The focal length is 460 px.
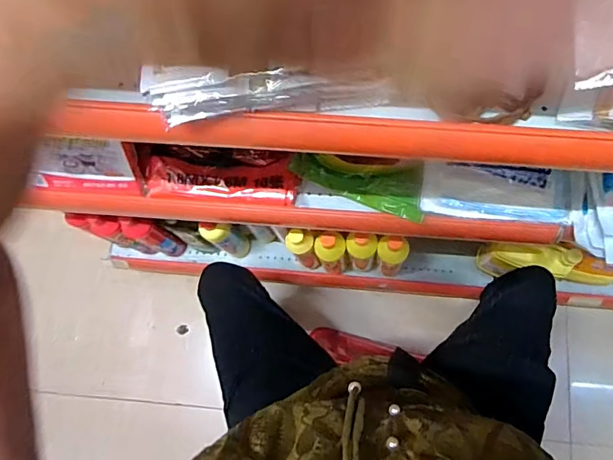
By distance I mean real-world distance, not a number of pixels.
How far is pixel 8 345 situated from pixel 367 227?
1.946 feet

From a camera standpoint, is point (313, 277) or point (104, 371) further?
point (104, 371)

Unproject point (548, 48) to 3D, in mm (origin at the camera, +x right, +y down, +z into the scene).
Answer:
(233, -175, 423)

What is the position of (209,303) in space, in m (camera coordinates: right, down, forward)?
(-0.158, 0.121, 0.771)

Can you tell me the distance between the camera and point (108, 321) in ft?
3.80

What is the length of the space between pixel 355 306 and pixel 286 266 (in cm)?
27.8

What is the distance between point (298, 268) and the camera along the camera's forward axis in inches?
42.20

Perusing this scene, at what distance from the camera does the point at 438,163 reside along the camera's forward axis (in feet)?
2.24

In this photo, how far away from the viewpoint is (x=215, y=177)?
71.9 cm

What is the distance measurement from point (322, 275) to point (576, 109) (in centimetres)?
69.8

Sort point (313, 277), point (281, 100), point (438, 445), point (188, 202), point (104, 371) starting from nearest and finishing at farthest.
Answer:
point (438, 445), point (281, 100), point (188, 202), point (313, 277), point (104, 371)

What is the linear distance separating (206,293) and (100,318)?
49.3cm

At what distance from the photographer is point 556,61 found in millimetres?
422

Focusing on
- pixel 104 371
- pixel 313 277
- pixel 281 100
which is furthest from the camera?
pixel 104 371

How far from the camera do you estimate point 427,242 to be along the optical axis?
3.334 feet

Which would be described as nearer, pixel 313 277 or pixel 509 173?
pixel 509 173

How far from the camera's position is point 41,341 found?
1.05 metres

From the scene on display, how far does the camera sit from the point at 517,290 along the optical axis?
69.5 centimetres

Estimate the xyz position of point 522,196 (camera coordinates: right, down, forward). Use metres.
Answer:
(0.328, -0.051, 0.669)

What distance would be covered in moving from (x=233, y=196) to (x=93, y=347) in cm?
66.7

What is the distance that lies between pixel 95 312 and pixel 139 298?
0.10 meters

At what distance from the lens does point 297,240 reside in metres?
0.86

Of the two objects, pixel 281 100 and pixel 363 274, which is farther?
pixel 363 274
